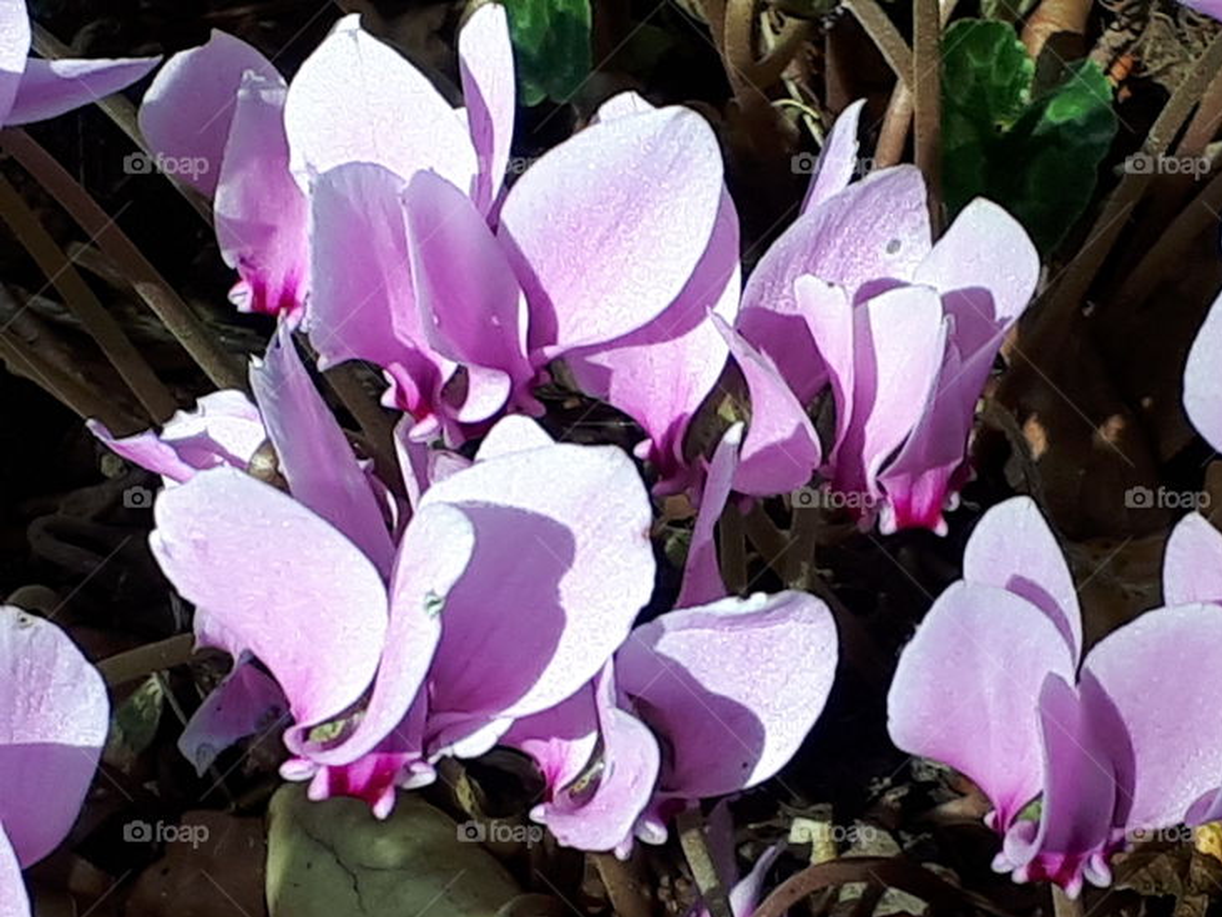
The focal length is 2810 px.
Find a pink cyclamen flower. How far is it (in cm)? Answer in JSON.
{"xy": [408, 592], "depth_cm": 16.9}
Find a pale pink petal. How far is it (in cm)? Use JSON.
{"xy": [274, 585], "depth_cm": 17.2}
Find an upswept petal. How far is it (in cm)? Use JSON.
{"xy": [538, 582], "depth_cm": 17.3}
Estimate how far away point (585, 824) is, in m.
0.184
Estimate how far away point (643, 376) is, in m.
0.195
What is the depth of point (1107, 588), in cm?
24.9
